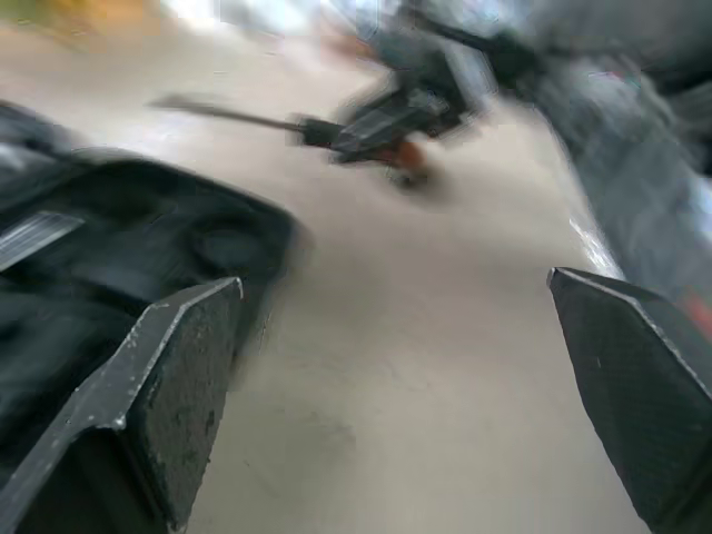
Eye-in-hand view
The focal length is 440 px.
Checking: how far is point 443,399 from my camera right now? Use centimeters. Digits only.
20.3
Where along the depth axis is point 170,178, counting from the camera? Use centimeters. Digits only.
25.4
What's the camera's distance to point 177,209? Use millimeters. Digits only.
240
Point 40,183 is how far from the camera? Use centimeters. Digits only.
22.6
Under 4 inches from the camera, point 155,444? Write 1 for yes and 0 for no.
1
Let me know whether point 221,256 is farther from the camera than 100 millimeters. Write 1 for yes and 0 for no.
1
